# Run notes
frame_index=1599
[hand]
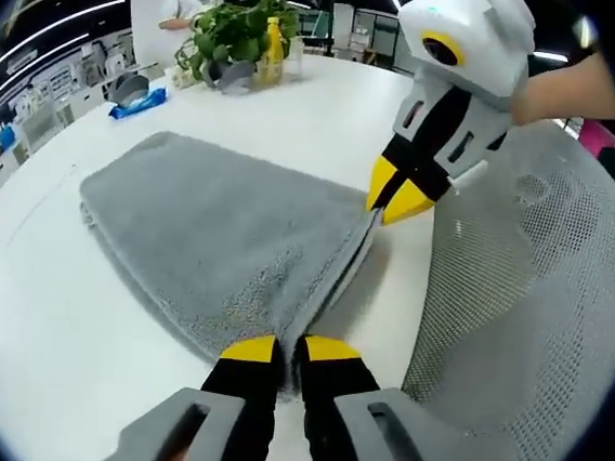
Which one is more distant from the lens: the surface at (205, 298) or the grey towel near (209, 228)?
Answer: the grey towel near (209, 228)
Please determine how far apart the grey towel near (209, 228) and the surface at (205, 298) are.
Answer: around 6.3 centimeters
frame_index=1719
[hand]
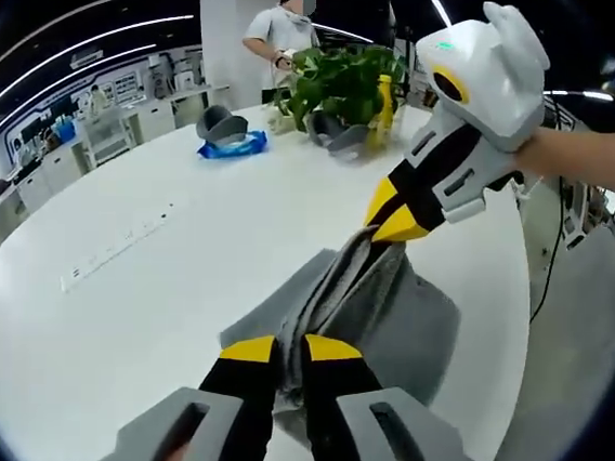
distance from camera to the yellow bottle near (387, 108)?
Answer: around 50.1 centimeters
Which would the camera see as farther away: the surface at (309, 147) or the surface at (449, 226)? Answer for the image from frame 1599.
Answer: the surface at (309, 147)
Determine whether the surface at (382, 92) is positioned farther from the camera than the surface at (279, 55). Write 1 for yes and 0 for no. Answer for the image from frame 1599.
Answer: 1
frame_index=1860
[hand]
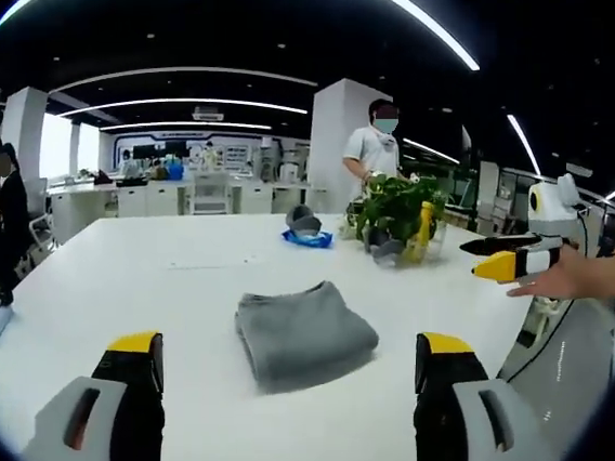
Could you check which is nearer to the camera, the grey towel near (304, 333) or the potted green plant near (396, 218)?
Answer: the grey towel
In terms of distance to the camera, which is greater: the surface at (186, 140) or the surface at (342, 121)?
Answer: the surface at (186, 140)
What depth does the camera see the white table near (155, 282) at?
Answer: around 42.0 centimeters
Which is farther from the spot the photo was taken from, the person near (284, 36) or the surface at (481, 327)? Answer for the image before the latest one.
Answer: the person near (284, 36)
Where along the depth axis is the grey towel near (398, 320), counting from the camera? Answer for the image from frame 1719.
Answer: around 20.1 centimeters
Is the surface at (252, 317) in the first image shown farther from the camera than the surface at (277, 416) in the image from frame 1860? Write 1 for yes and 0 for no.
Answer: 0
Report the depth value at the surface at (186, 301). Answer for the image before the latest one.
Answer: around 22.7 centimeters
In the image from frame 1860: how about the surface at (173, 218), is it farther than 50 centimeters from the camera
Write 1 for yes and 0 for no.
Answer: 1
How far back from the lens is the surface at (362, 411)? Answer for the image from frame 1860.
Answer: around 20.6 centimeters
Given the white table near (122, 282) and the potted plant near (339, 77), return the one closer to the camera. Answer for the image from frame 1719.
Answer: the white table
